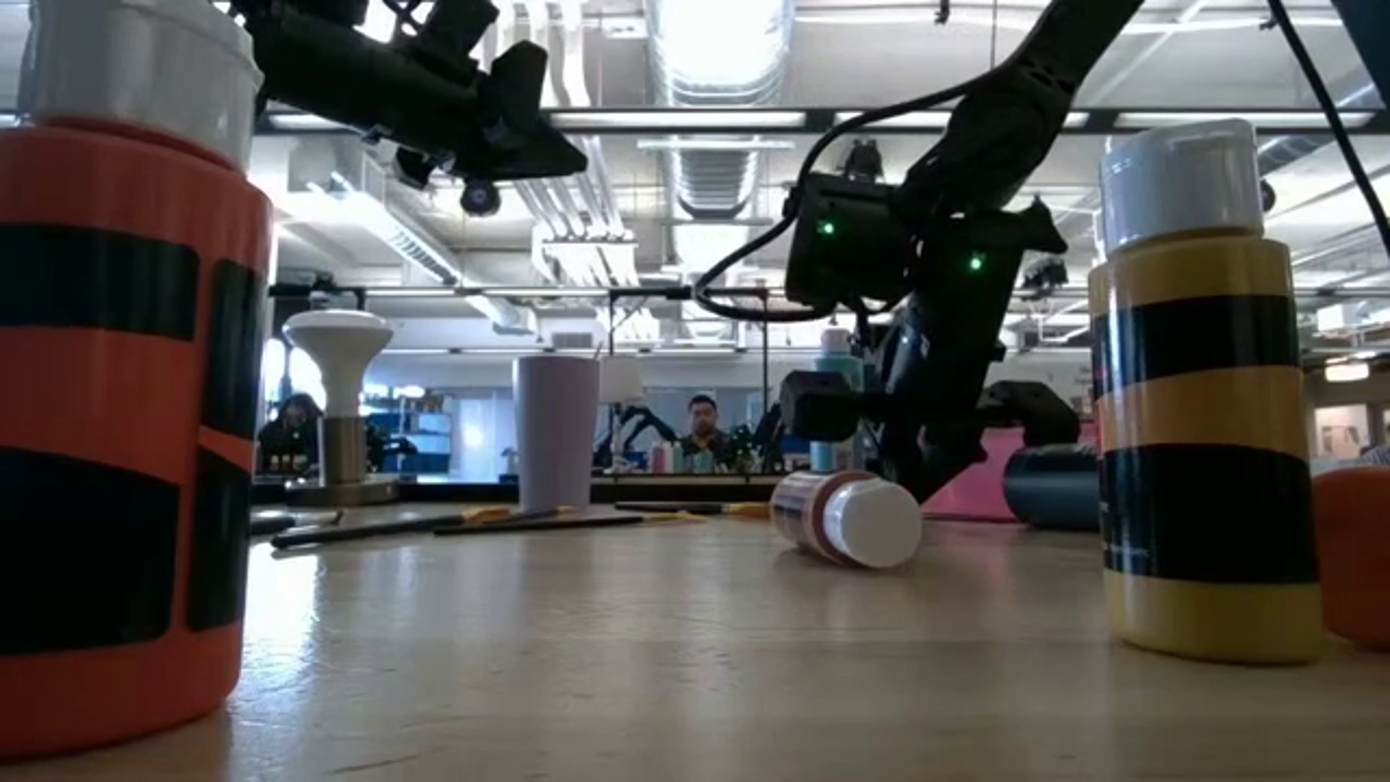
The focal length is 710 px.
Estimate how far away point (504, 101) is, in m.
0.402
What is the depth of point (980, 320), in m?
0.400
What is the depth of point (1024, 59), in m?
0.403
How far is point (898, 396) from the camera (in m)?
0.440
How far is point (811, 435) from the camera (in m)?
0.423
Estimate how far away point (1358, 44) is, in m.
0.411
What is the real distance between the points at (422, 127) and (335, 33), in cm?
6.5
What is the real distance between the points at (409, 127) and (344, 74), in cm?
4.5
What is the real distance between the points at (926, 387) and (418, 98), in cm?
35.4
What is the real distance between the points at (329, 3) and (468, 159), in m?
0.120
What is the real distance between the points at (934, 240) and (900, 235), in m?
0.021
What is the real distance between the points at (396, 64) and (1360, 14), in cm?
55.9
